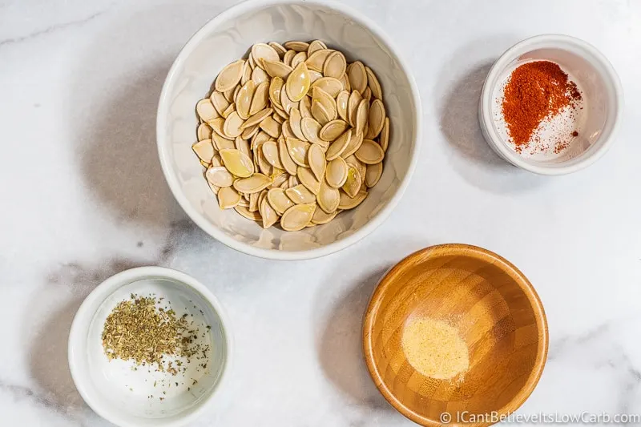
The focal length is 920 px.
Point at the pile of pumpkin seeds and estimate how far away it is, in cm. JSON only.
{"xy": [292, 134], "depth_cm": 51.6}
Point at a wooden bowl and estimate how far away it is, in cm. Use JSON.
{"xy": [475, 320], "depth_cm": 55.1}
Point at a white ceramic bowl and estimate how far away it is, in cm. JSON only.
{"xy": [594, 102], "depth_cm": 55.3}
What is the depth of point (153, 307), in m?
0.539
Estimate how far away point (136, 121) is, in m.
0.547
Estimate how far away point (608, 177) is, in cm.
56.5
